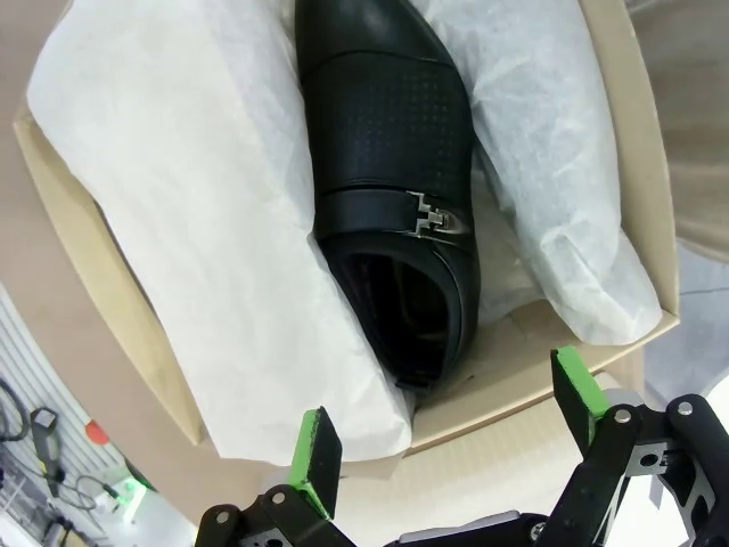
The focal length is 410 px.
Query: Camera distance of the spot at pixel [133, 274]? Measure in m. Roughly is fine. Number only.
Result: 0.32
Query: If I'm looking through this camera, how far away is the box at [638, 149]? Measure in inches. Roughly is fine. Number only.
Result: 8
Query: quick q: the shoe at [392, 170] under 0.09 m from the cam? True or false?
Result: False
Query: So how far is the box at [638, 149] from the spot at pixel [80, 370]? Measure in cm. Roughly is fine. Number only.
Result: 55
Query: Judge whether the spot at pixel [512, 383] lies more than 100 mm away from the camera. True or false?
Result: True
